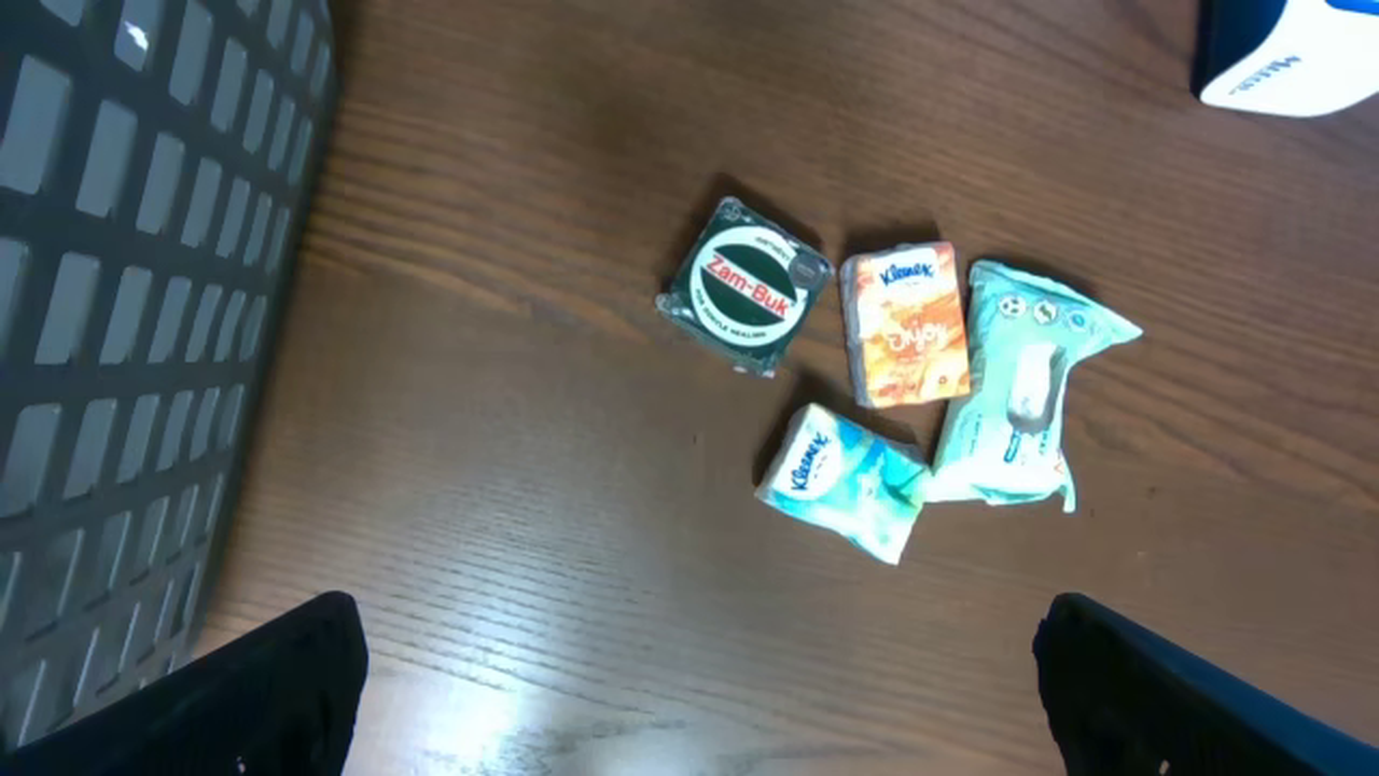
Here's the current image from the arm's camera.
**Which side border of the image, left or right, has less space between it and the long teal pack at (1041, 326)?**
right

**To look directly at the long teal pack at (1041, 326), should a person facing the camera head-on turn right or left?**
left

